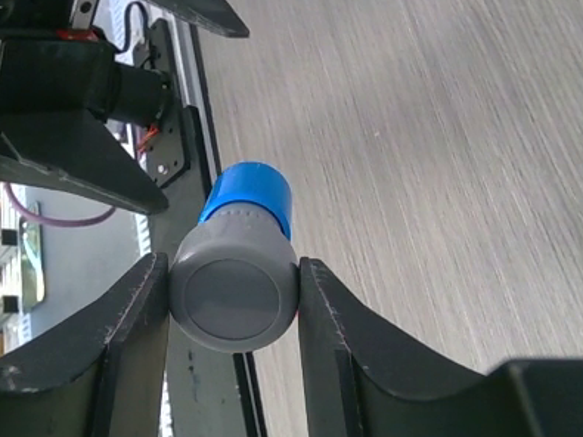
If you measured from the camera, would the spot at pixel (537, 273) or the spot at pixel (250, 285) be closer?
spot at pixel (250, 285)

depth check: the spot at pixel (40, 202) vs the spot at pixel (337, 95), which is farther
spot at pixel (40, 202)

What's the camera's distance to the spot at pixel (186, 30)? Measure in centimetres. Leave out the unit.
64.5

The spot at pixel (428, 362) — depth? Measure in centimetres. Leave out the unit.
8.1

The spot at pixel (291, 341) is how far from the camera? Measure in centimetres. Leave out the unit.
46.3

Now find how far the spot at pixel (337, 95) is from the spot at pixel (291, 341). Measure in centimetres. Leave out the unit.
19.7

